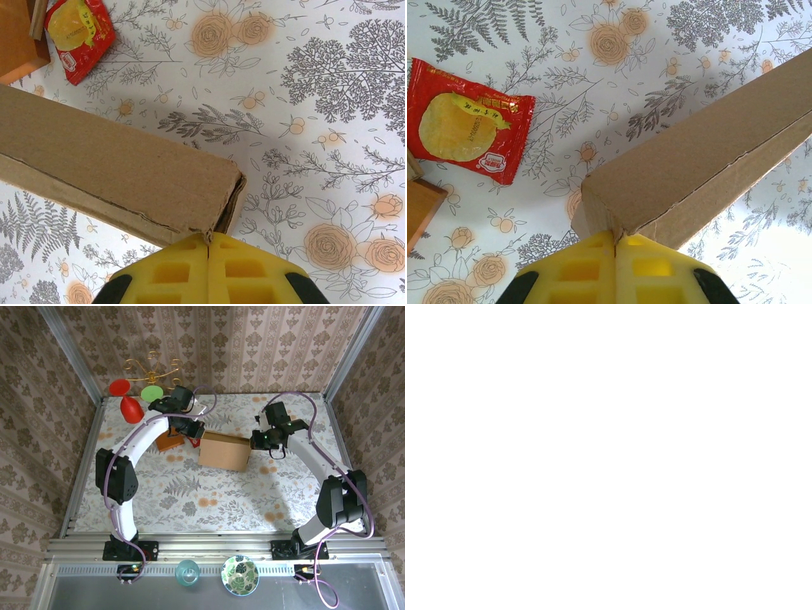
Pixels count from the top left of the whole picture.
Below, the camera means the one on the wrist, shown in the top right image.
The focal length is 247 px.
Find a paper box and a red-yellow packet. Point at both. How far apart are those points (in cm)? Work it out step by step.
Paper box: at (692, 171), depth: about 10.0 cm
Red-yellow packet: at (460, 123), depth: about 21.0 cm
Offset across the image: about 16.5 cm
Depth offset = 21.0 - 10.0 = 11.0 cm
Total distance = sqrt(offset across the image^2 + depth offset^2) = sqrt(16.5^2 + 11.0^2) = 19.8 cm
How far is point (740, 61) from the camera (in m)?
0.309
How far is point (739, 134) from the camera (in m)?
0.122
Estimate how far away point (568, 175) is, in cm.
24.9
